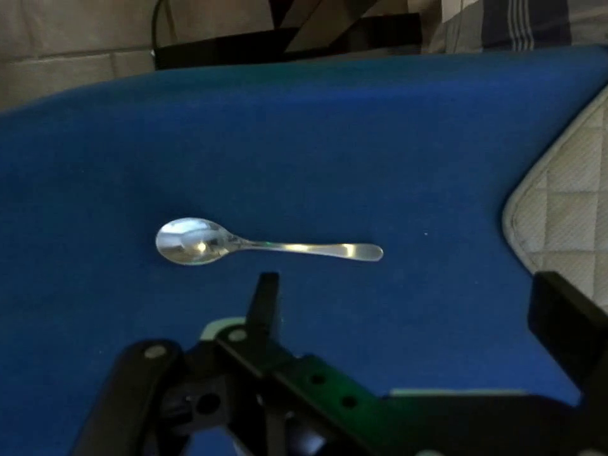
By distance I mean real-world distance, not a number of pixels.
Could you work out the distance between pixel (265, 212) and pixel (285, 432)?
266 mm.
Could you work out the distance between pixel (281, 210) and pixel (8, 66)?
1076 mm.
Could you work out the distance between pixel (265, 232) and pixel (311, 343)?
100 mm.
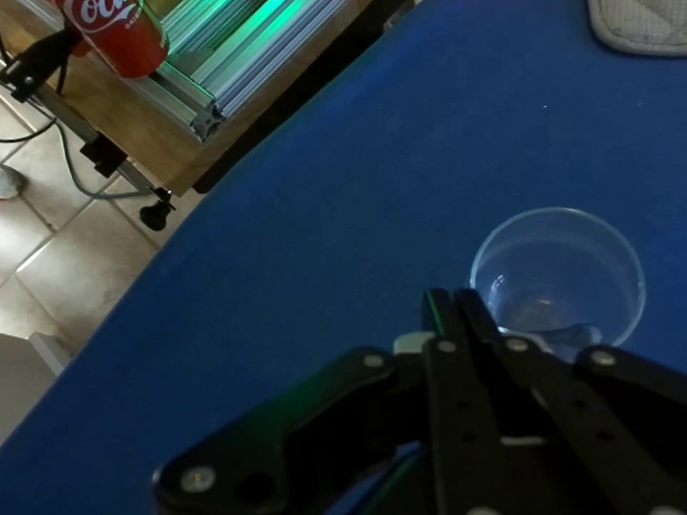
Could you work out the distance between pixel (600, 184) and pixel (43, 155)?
1610 mm.
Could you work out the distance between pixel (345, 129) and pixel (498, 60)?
131 mm.
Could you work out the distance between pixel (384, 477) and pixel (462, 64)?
380 mm.
